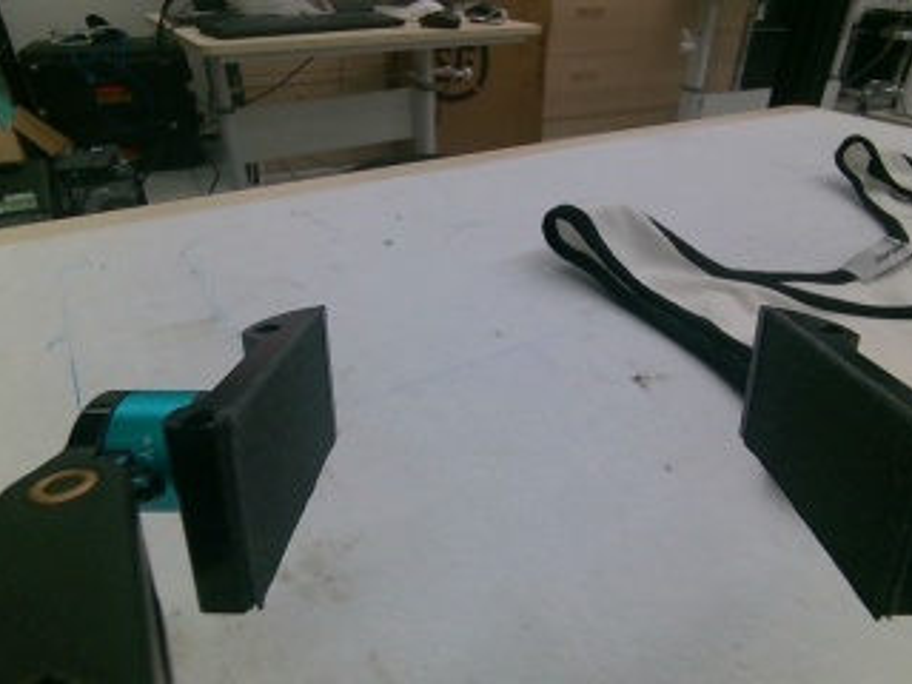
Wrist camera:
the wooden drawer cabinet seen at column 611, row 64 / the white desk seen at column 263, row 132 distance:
143.2 centimeters
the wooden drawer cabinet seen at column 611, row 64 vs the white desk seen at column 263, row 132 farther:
the wooden drawer cabinet
